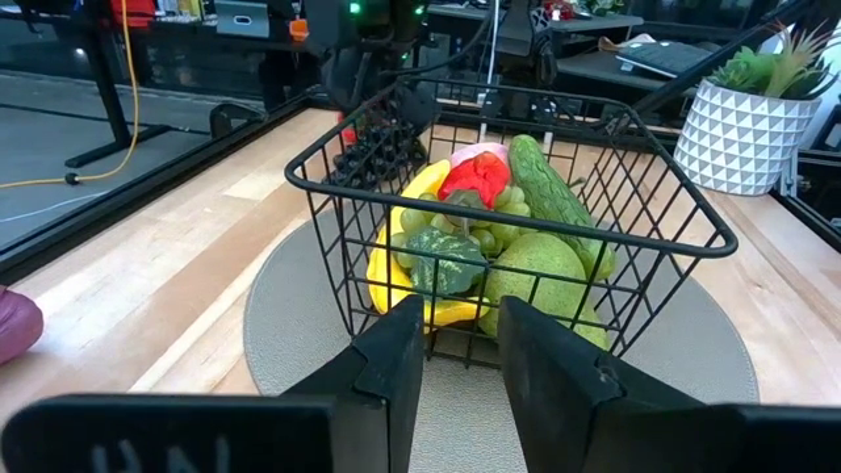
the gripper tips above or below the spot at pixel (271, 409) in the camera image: above
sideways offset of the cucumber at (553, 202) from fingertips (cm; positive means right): 8.5
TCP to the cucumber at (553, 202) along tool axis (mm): 209
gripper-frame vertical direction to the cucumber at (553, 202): down
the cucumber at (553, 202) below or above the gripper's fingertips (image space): above
